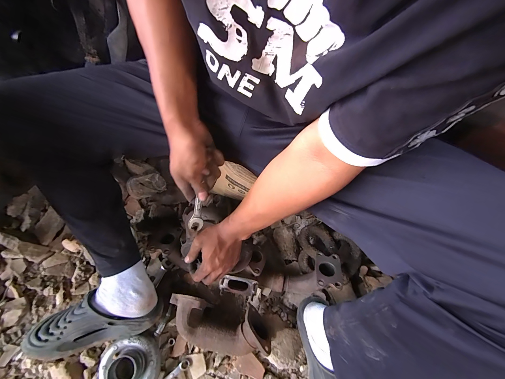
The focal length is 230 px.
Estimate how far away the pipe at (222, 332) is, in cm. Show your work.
Edge pixels: (175, 320), (268, 334)
Actual span ≈ 22.0 cm
Apparent span = √((268 - 175)² + (334 - 320)²) = 94 px
Distance from the camera = focal length × actual span / apparent span = 230 × 22.0 / 94 = 53.8 cm
